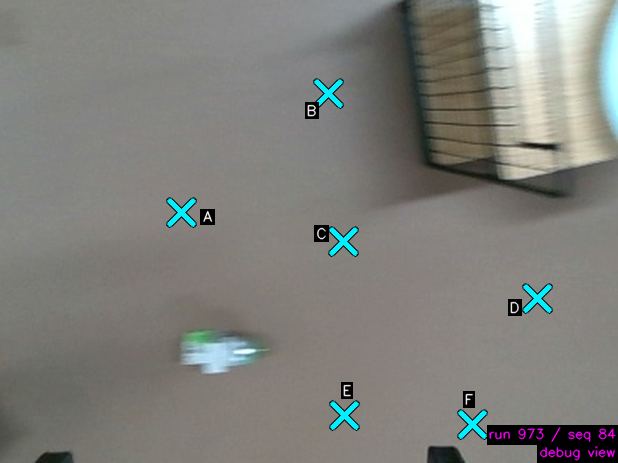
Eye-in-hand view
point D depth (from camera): 24.9 inches
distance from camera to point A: 22.3 inches
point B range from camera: 22.2 inches
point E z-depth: 24.9 inches
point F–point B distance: 15.3 inches
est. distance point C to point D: 8.6 inches
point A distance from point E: 10.9 inches
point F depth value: 25.8 inches
